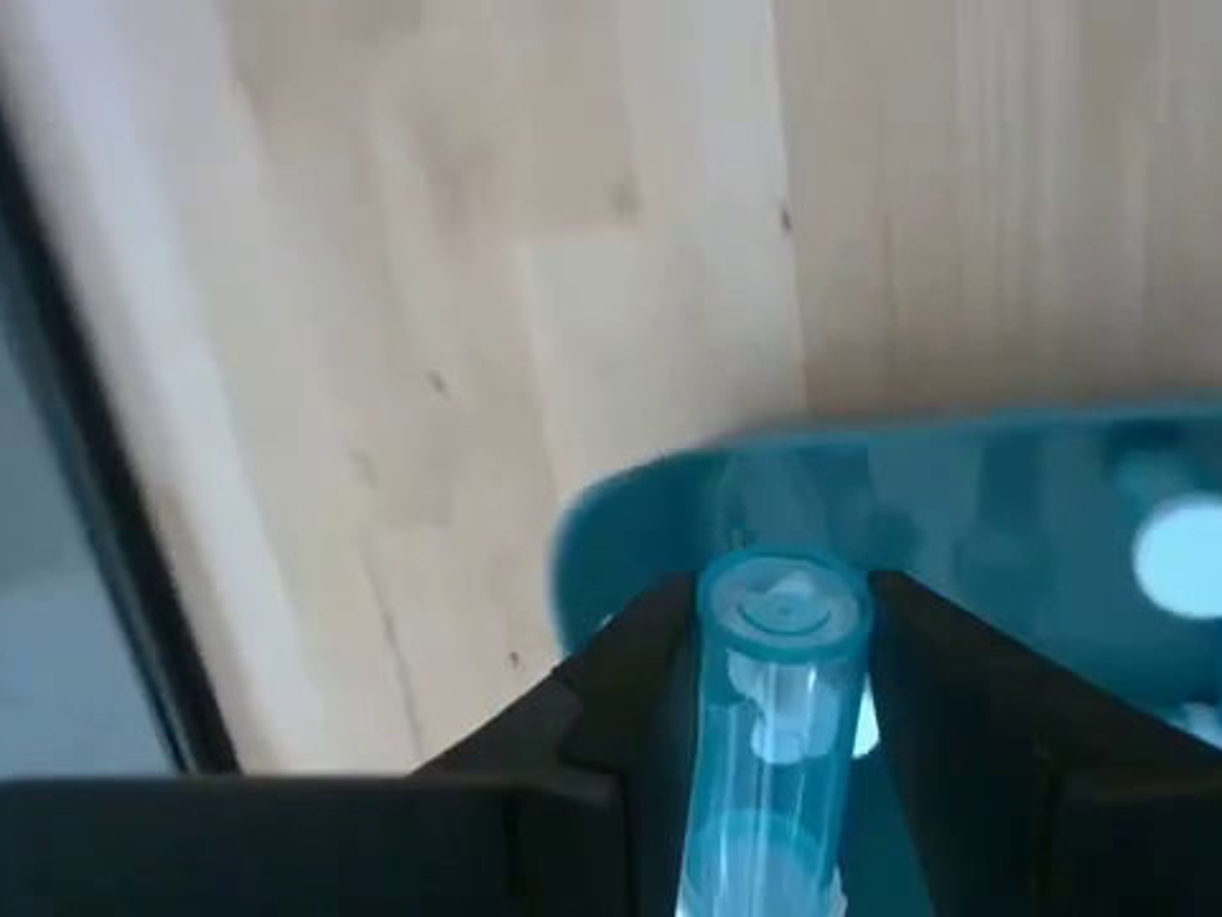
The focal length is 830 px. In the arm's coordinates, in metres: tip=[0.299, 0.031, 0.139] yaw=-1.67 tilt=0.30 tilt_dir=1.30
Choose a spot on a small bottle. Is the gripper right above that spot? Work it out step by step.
Small bottle: at (787, 620)
Where the gripper would land: (787, 609)
Offset right in the picture ≈ 0.002 m
Offset up in the picture ≈ 0.005 m
Picture right, in the arm's axes = (cos(yaw), sin(yaw)) = (cos(-1.67), sin(-1.67)) = (-0.099, -0.995)
Picture up, in the arm's axes = (-sin(yaw), cos(yaw)) = (0.995, -0.099)
Move = offset right × picture right + offset up × picture up = 0.002 × (-0.099, -0.995) + 0.005 × (0.995, -0.099) = (0.005, -0.002) m
Target = tip + move = (0.299, 0.031) + (0.005, -0.002) = (0.304, 0.029) m
Length of the move = √(0.005² + (-0.002)²) = 0.005 m
Lined up (within 0.02 m)? 0.005 < 0.02, so yes
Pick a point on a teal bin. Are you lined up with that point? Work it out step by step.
Teal bin: at (986, 505)
Where the gripper would land: (787, 609)
Offset right in the picture ≈ 0.029 m
Offset up in the picture ≈ -0.033 m, after correcting for the viewing angle (in raw pixels, the point is above the landing spot)
Picture right, in the arm's axes = (cos(yaw), sin(yaw)) = (cos(-1.67), sin(-1.67)) = (-0.099, -0.995)
Picture up, in the arm's axes = (-sin(yaw), cos(yaw)) = (0.995, -0.099)
Move = offset right × picture right + offset up × picture up = 0.029 × (-0.099, -0.995) + (-0.033) × (0.995, -0.099) = (-0.036, -0.026) m
Target = tip + move = (0.299, 0.031) + (-0.036, -0.026) = (0.263, 0.005) m
Length of the move = √((-0.036)² + (-0.026)²) = 0.044 m
Lined up (within 0.02 m)? 0.044 ≥ 0.02, so no
